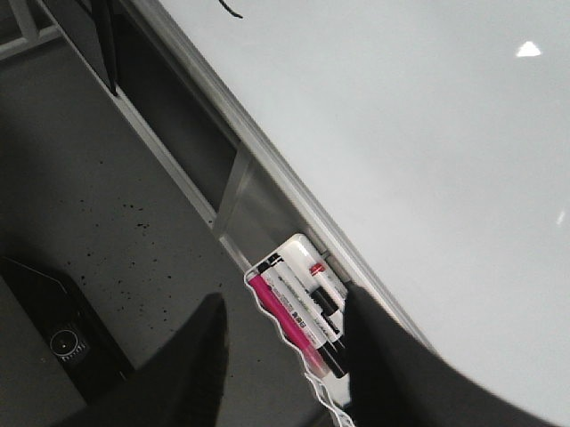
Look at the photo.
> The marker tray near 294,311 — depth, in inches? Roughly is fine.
18 inches
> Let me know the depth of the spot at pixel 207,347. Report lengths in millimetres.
87 millimetres
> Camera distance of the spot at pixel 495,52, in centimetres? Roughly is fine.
25 centimetres
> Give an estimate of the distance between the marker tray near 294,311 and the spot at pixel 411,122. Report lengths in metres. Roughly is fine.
0.26 metres
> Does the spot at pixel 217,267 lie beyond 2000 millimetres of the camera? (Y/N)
N
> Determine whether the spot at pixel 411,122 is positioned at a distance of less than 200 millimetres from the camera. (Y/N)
N
